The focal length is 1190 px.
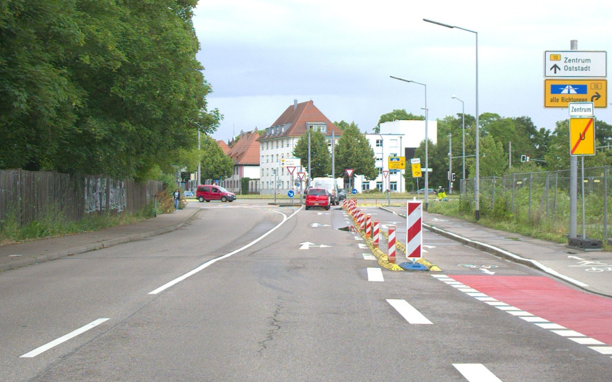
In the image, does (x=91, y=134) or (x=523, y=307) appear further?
(x=91, y=134)

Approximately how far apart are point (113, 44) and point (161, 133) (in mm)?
8778

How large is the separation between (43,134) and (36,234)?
17.5 ft

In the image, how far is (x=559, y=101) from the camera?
29.9 meters

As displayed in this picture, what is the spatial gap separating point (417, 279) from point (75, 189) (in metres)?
22.7

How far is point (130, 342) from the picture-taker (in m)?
10.9

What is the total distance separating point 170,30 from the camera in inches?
1595

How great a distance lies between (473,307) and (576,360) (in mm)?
4540

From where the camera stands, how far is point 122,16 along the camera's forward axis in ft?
121

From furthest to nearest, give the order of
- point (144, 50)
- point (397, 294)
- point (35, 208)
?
point (144, 50)
point (35, 208)
point (397, 294)

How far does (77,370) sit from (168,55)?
28774mm

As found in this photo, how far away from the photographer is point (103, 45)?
32338mm

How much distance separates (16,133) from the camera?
111 ft

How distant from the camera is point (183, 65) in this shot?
37613mm

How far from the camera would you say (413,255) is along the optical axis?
83.7ft

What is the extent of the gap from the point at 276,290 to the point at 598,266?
314 inches

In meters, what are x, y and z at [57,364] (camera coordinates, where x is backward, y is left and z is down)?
(-9.61, 2.02, 1.40)

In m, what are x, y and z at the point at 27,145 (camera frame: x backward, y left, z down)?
(-34.31, 8.07, -1.31)

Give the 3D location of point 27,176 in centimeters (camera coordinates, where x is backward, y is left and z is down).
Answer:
(-3357, 790, -39)

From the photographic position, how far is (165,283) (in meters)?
17.3

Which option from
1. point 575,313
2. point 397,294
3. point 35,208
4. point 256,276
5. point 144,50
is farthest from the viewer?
point 144,50

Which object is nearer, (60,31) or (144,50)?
(60,31)
